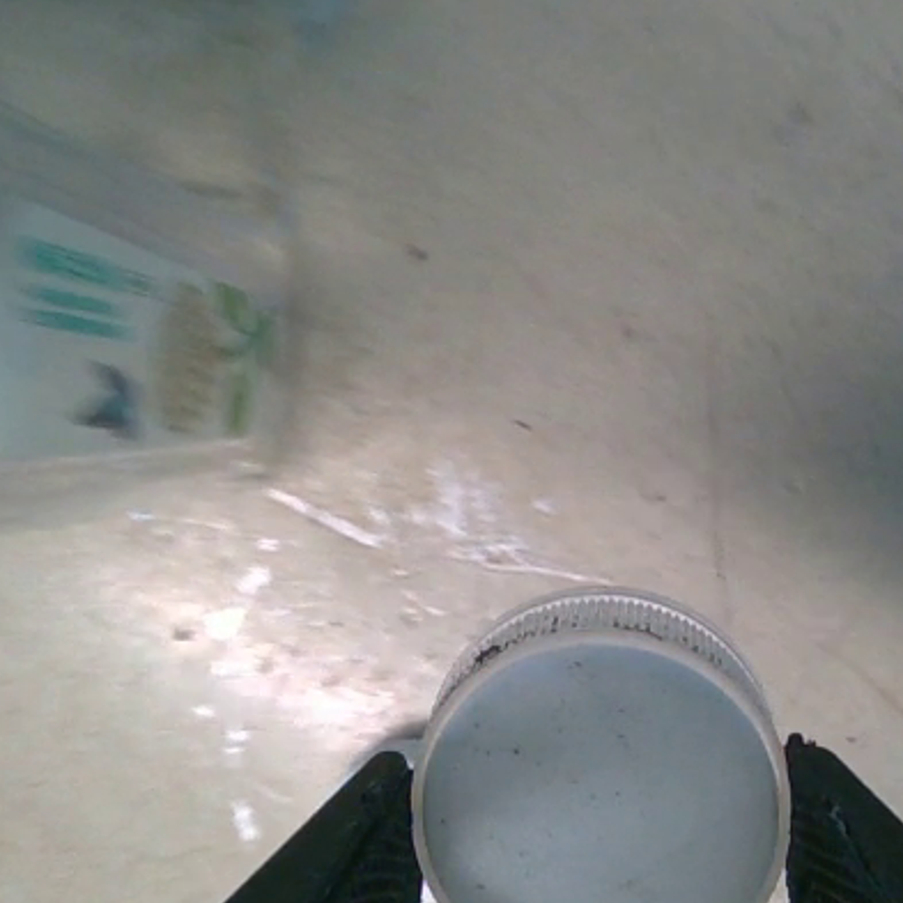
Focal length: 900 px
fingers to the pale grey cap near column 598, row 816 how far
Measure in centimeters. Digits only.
0.6

